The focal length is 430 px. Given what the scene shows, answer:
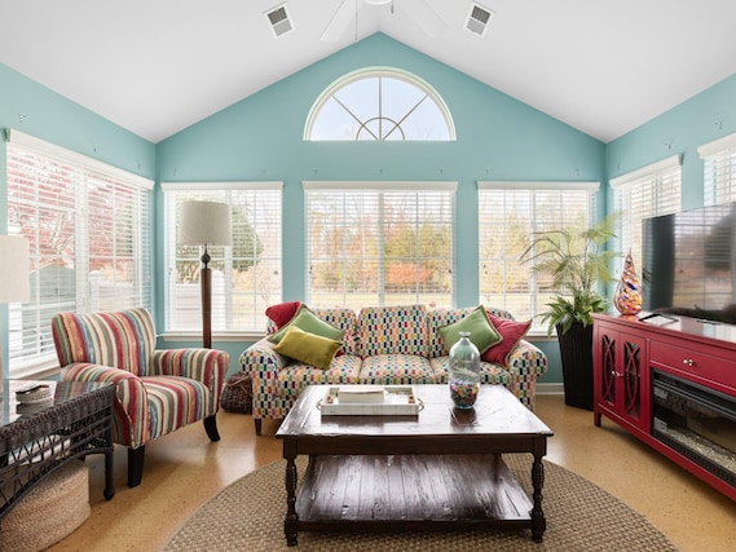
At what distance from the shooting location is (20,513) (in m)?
1.80

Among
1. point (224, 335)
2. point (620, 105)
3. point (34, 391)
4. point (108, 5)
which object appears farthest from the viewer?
point (224, 335)

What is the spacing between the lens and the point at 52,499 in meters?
1.90

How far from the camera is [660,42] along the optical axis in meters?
2.75

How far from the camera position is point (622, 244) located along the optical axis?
157 inches

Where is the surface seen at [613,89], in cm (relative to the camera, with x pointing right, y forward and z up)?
(194, 338, 147)

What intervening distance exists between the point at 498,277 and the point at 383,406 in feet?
8.12

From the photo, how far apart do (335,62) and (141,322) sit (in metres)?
2.93

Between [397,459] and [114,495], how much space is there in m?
1.53

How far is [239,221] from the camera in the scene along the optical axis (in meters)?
4.23

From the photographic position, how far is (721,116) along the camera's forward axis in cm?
284

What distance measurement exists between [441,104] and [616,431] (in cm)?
321

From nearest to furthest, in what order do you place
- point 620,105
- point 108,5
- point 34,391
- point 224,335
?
point 34,391, point 108,5, point 620,105, point 224,335

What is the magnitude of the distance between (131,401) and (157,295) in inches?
84.9

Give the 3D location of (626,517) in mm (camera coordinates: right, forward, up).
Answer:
(1241, 2058, -1161)

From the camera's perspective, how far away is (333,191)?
4.19m

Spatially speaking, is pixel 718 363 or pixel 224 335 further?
pixel 224 335

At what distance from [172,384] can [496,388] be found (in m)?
1.99

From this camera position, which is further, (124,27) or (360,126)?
(360,126)

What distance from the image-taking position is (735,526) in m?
2.00

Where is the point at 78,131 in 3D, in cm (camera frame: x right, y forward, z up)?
(-215, 323, 108)

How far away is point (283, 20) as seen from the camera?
314cm
